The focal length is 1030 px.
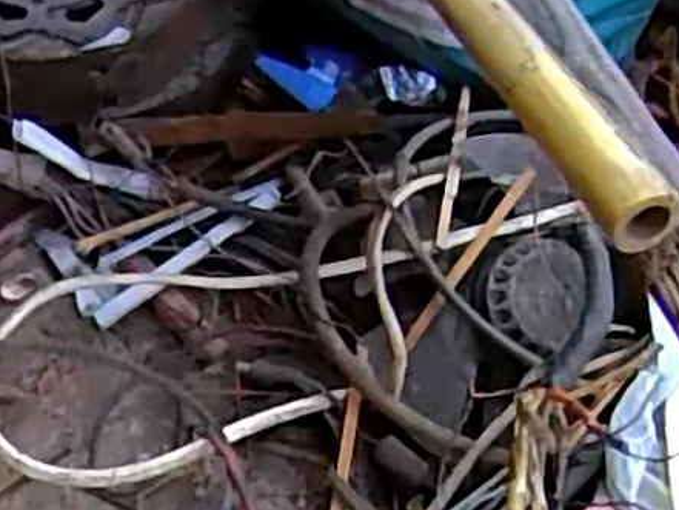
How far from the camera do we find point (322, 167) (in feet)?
1.96

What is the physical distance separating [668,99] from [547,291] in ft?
0.66

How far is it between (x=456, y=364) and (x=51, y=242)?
0.749 ft

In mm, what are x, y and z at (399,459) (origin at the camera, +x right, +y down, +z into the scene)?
(29, 101, 515)

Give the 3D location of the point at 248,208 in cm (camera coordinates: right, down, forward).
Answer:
(-5.0, -2.6, 56.7)

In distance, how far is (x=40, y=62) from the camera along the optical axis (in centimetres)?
51.4

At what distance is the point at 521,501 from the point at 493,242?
135mm

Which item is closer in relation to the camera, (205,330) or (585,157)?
(585,157)

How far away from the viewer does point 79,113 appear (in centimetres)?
54.3

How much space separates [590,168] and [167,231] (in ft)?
1.06

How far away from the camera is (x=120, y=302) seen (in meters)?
0.54

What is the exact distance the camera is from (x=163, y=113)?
22.68 inches

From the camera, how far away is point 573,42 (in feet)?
1.23

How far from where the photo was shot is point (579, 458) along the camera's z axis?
1.666 feet

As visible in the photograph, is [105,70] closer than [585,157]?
No

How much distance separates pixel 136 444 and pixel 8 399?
0.224 ft

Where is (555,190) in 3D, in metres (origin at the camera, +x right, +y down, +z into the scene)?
(0.119, -0.036, 0.572)

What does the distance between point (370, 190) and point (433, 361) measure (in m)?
0.12

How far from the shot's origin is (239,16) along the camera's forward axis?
65.3cm

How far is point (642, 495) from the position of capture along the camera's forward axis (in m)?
0.48
